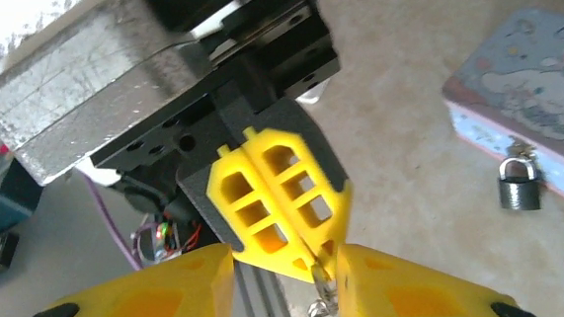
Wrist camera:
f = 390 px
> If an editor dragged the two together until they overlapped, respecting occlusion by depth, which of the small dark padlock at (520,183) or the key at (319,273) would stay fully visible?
the key
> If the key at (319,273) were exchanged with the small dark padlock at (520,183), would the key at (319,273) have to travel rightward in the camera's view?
yes
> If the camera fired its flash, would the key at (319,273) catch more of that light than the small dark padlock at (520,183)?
yes
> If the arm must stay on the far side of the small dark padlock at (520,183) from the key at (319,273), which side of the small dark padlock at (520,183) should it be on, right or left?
right
